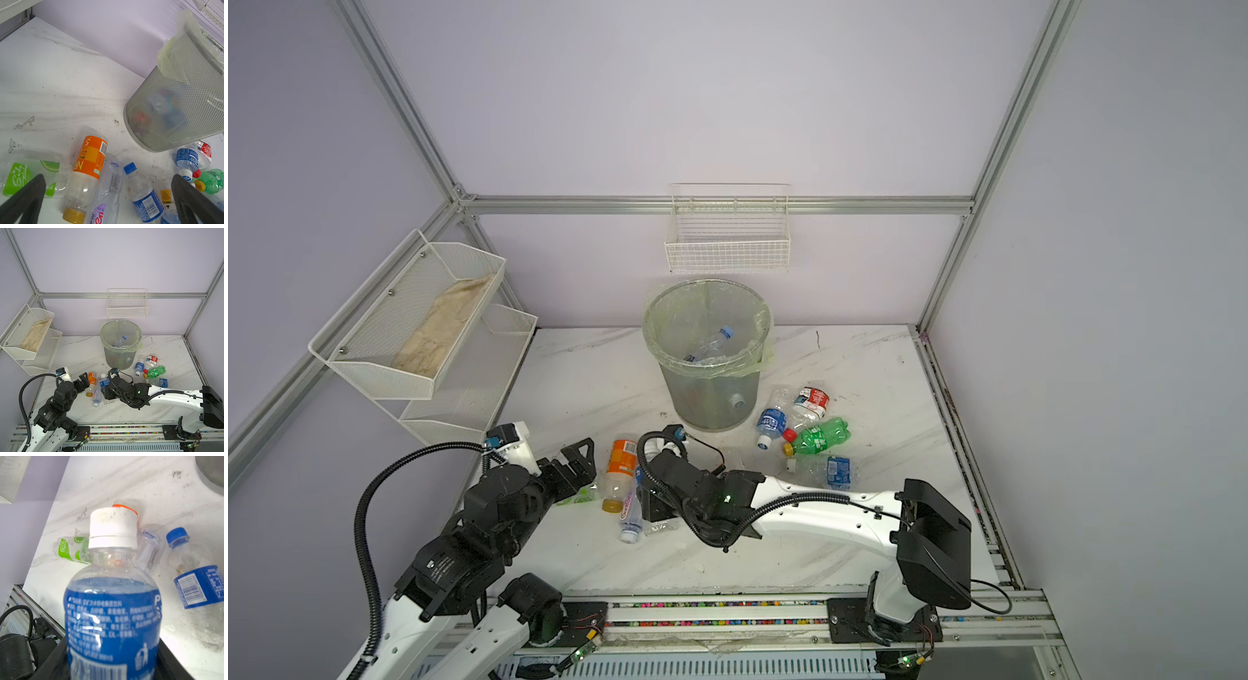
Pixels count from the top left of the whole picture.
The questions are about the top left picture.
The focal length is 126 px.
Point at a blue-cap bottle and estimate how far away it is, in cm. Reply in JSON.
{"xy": [143, 195], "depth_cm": 28.3}
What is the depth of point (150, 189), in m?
0.293
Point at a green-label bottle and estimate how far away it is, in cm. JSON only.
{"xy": [17, 178], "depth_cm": 19.5}
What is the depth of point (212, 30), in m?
0.477
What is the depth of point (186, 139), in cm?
32.8
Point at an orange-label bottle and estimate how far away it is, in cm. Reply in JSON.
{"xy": [92, 157], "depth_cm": 26.4}
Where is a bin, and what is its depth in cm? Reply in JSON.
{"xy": [186, 100], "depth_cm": 26.1}
